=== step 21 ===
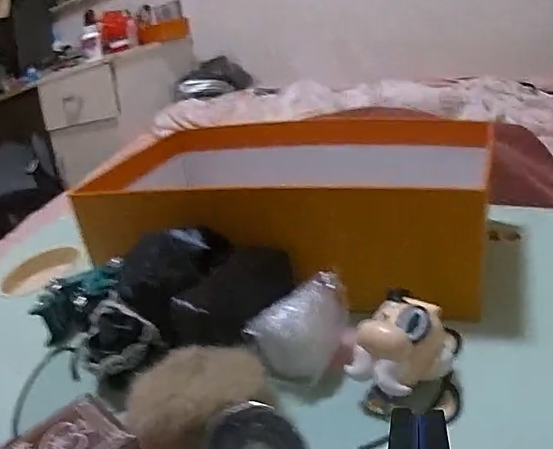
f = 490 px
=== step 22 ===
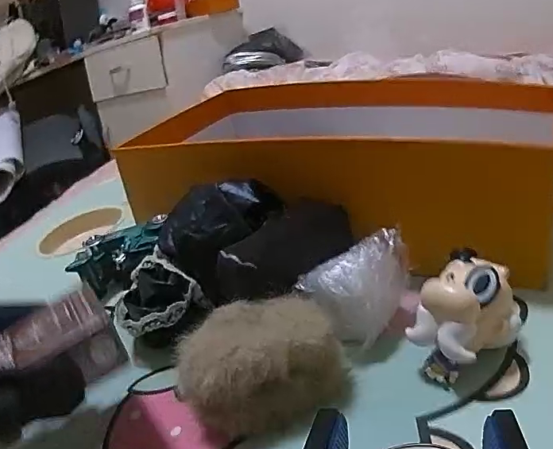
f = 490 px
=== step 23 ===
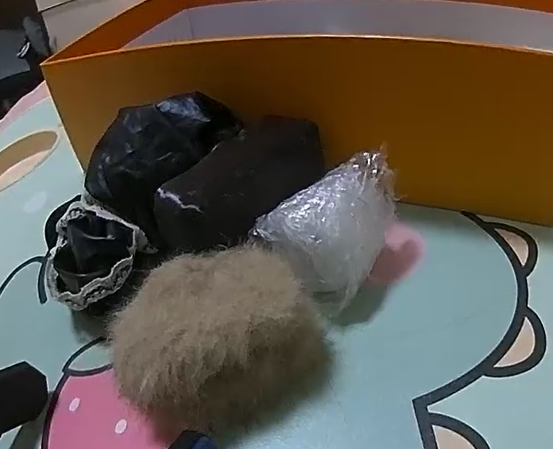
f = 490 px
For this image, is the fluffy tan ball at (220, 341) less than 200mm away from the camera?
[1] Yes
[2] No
1
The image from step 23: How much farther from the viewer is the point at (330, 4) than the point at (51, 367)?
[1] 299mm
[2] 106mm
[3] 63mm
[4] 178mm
2
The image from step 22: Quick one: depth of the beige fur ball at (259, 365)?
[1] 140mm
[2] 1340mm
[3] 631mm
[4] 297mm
1
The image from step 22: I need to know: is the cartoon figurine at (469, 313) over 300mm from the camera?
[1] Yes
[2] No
2
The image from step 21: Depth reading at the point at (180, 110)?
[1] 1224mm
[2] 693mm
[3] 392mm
1
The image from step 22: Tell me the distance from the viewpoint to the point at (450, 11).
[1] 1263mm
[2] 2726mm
1
